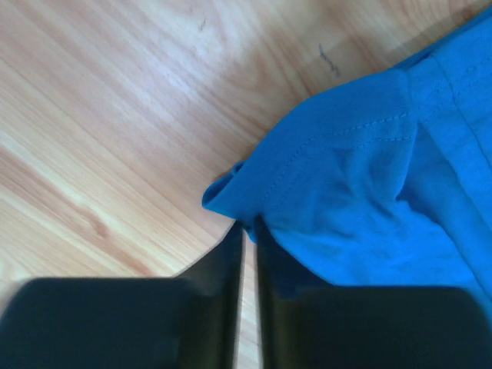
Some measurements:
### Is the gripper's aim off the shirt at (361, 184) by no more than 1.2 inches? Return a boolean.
False

